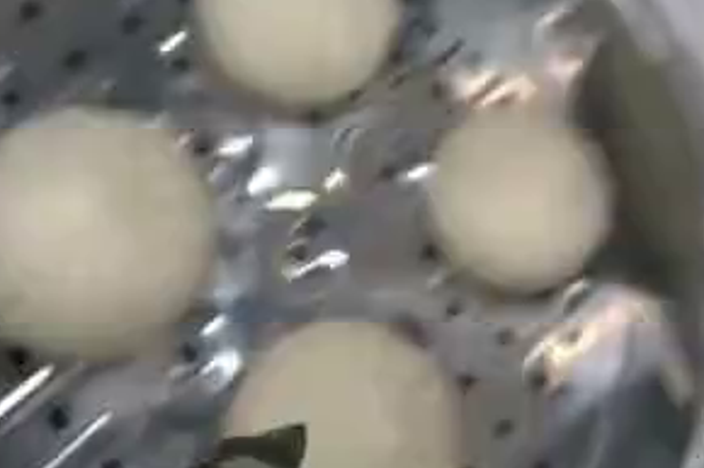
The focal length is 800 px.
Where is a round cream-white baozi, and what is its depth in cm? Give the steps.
Location: (81, 217)
Edges: (82, 107), (82, 357)
Size in the image = 357 - 107 = 250 px
Physical size: about 7.4 cm
Depth = focal length * physical size / size in the image = 800 * 7.4 / 250 = 23.7 cm
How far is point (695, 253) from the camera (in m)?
0.295
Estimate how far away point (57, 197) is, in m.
0.218
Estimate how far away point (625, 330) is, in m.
0.317
